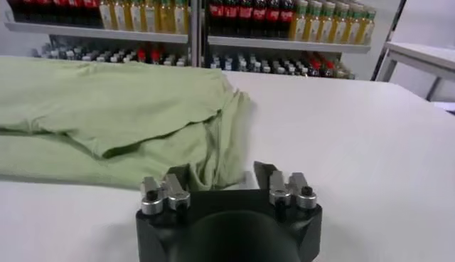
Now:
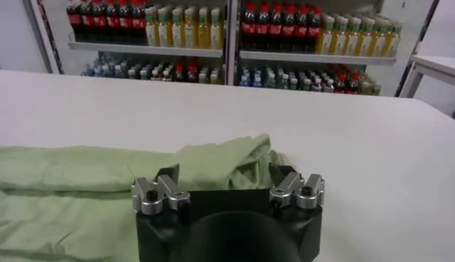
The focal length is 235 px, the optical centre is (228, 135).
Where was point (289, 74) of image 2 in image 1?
[262, 62]
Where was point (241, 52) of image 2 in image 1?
[209, 37]
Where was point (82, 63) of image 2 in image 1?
[28, 48]
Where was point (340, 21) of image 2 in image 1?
[314, 5]
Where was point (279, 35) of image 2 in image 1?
[249, 19]
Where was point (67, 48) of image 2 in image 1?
[5, 29]
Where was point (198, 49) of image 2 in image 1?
[161, 34]
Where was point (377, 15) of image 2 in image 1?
[351, 1]
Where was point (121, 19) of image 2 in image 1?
out of view
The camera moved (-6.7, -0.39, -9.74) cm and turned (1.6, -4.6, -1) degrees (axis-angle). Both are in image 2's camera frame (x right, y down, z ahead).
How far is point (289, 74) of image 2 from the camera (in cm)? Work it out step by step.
In image 1: (262, 62)
Lens distortion: small
Without the rotation = (262, 62) rotated by (-1.6, 4.6, 1) degrees = (282, 69)
Disparity in x = 282 - 289 = -7 px, too small to triangulate
Depth by eye ≈ 148.3 cm
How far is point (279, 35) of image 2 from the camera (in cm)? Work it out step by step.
In image 1: (249, 19)
Lens distortion: small
Without the rotation = (249, 19) rotated by (-1.6, 4.6, 1) degrees = (270, 26)
Disparity in x = 270 - 279 = -9 px, too small to triangulate
Depth by eye ≈ 130.3 cm
